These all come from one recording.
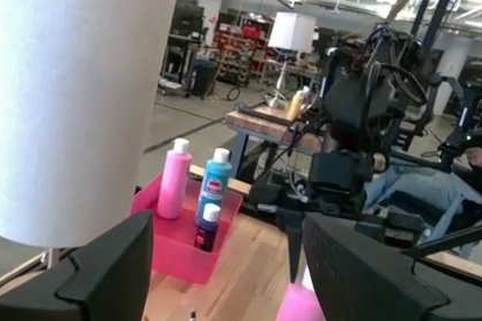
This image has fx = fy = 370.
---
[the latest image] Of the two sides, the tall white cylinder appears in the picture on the left.
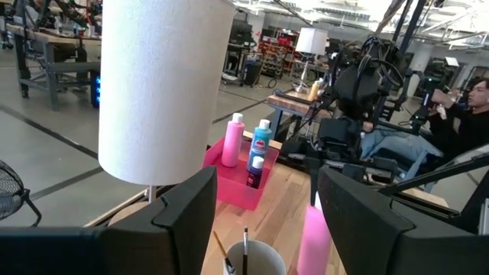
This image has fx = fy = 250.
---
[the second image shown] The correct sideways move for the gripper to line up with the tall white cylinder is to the left.
